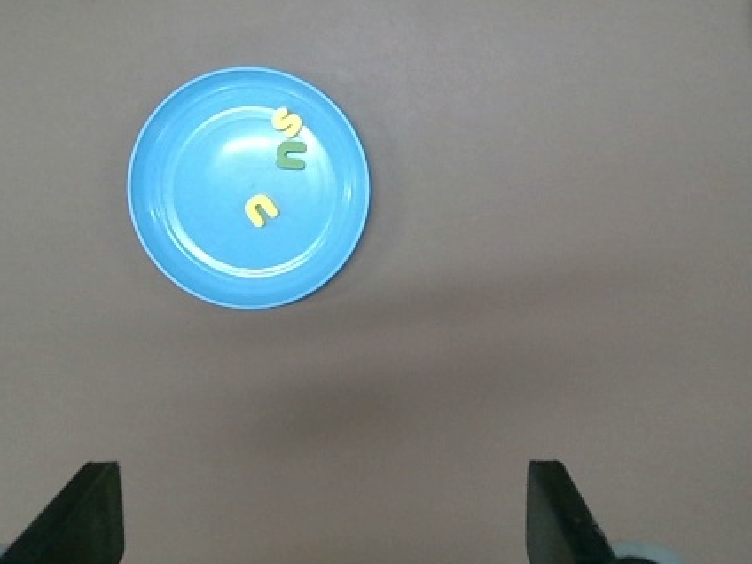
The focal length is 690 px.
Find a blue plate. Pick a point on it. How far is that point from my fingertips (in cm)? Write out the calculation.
Where the fingertips would meet: at (327, 474), depth ~ 16.4 cm
Blue plate: at (197, 199), depth ~ 57.9 cm
Ahead = object depth - fingertip depth = 57.9 - 16.4 = 41.5 cm
Right of the fingertips ~ -13.5 cm
Down from the fingertips ~ -7.5 cm
Total distance = sqrt(ahead**2 + right**2 + down**2) = sqrt(41.5**2 + (-13.5)**2 + (-7.5)**2) = 44.3 cm
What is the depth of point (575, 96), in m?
0.579
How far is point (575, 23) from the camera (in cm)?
57.5
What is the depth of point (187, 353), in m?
0.595
